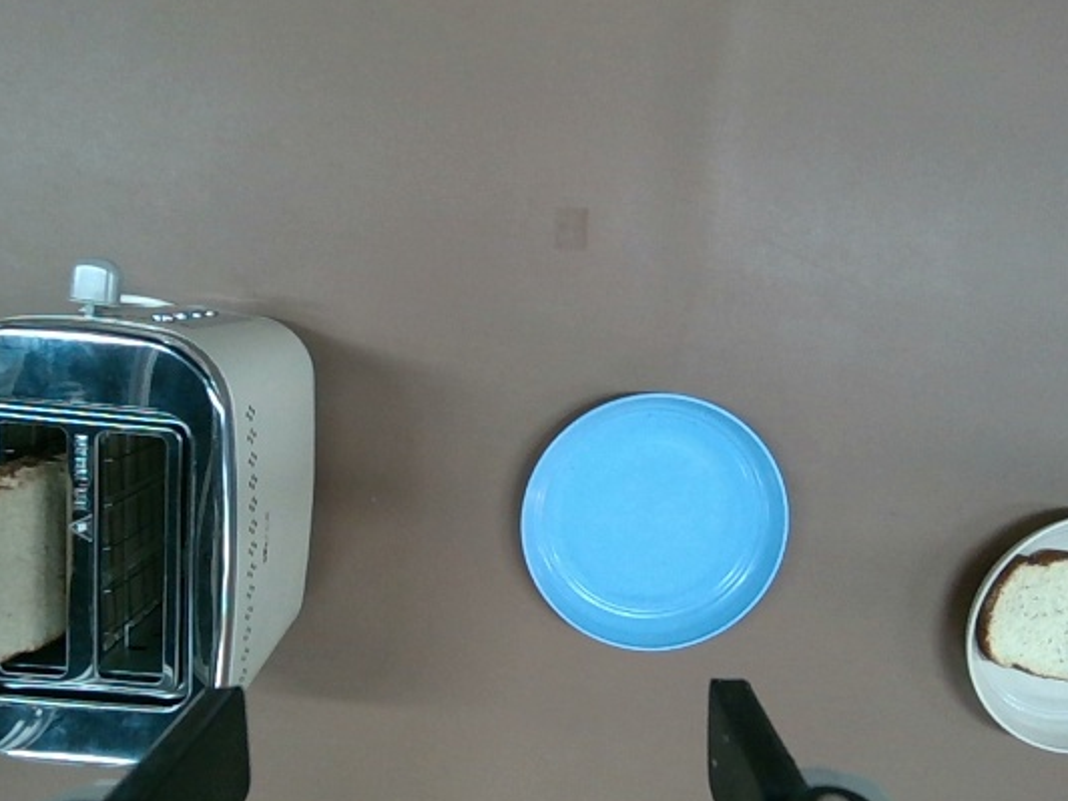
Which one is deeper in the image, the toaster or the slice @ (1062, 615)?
slice
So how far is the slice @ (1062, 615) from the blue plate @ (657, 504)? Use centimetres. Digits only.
32.4
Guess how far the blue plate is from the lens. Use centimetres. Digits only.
59.2
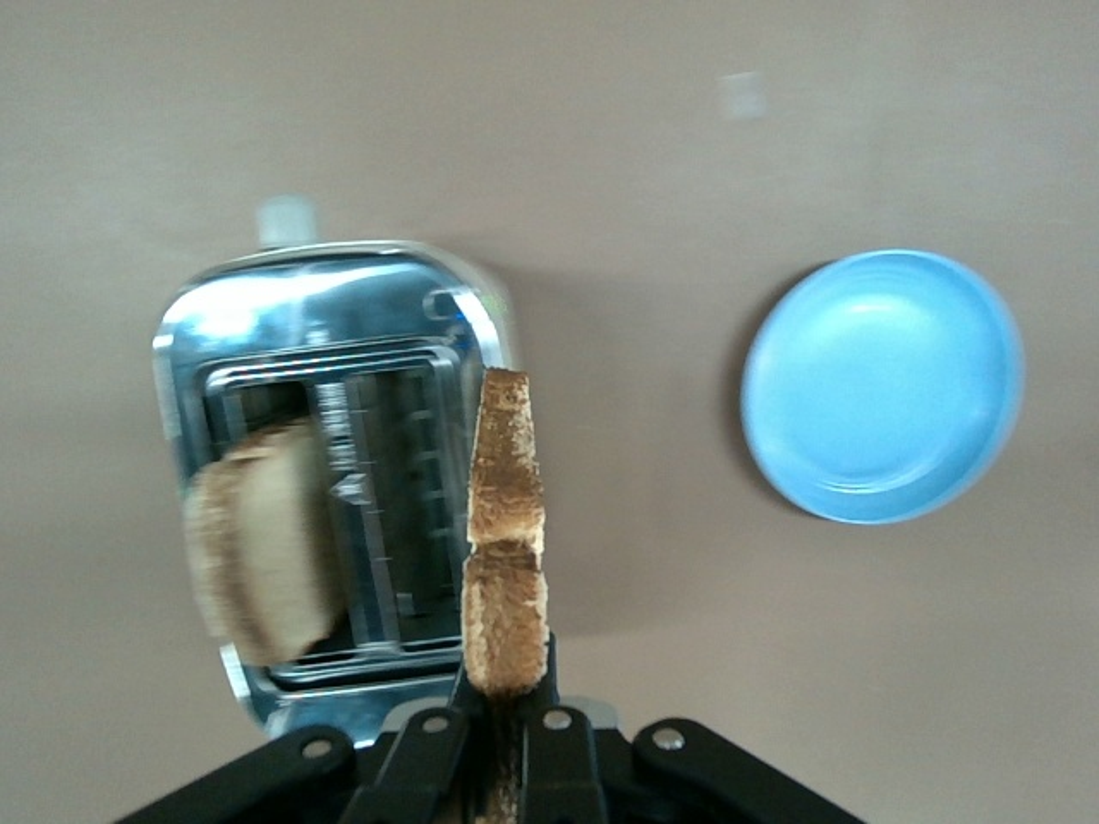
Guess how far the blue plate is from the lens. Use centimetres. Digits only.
49.0
